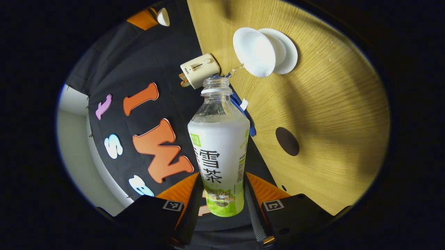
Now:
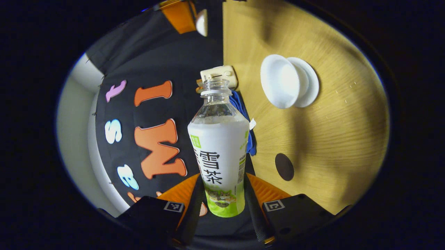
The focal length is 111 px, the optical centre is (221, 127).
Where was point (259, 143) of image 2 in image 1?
[256, 121]
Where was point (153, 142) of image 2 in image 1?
[153, 146]
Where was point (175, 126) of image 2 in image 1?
[170, 125]
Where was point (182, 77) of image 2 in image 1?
[164, 76]
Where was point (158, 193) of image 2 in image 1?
hidden
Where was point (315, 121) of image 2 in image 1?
[305, 85]
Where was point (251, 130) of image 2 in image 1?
[245, 110]
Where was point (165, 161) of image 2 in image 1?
[170, 162]
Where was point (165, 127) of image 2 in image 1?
[160, 128]
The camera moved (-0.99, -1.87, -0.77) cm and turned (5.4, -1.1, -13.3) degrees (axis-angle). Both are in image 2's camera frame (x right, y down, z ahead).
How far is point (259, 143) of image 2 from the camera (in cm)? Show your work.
In image 1: (256, 121)
Lens distortion: small
Corrected for the turn = (256, 121) rotated by (-5.4, 1.1, 13.3) degrees = (258, 140)
Shift in y = 140 - 143 = -3 px, too small to triangulate
Depth ≈ 38.6 cm
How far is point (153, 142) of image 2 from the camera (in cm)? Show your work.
In image 1: (153, 146)
Lens distortion: too large to triangulate
Depth ≈ 53.9 cm
